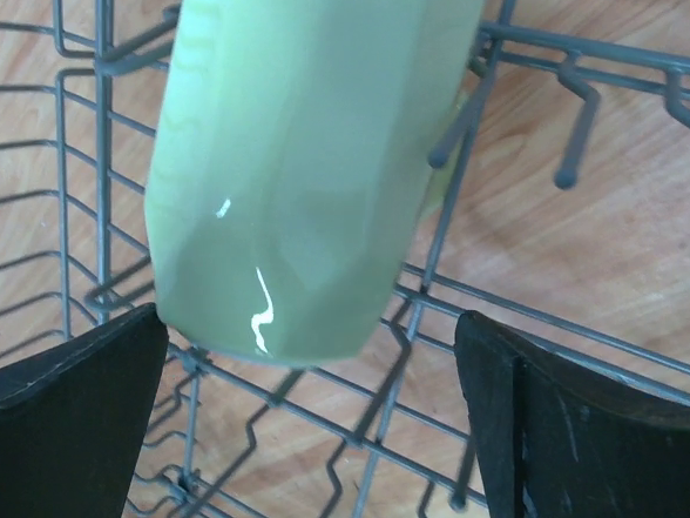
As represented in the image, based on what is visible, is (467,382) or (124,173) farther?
(124,173)

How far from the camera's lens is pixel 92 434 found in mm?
102

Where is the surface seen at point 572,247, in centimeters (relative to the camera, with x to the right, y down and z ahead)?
(9.7, -0.5, 21.8)

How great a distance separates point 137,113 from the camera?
0.958 feet

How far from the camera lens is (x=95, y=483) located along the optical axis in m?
0.103

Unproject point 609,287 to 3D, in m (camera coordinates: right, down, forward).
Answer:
(0.113, 0.012, 0.217)

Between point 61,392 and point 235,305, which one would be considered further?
point 235,305

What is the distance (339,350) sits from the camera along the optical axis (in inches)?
5.40

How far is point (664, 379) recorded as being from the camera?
21.8cm

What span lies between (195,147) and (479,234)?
0.490ft

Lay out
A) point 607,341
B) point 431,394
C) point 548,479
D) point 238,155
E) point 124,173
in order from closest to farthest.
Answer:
point 548,479
point 238,155
point 607,341
point 431,394
point 124,173

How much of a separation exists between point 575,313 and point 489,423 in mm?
132

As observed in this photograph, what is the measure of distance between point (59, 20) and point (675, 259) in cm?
32.9

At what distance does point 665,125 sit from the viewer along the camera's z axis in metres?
0.192

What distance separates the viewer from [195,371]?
10.84 inches

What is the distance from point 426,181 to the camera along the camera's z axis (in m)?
0.140

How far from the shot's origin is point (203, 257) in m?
0.126

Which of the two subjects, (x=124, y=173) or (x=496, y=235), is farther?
(x=124, y=173)

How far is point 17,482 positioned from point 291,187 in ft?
0.255

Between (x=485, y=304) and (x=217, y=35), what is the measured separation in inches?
6.88

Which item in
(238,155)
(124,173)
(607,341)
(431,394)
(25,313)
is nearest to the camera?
(238,155)

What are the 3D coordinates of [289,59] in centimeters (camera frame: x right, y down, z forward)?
(-1.2, -4.5, 11.2)

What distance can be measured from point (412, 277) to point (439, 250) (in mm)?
20
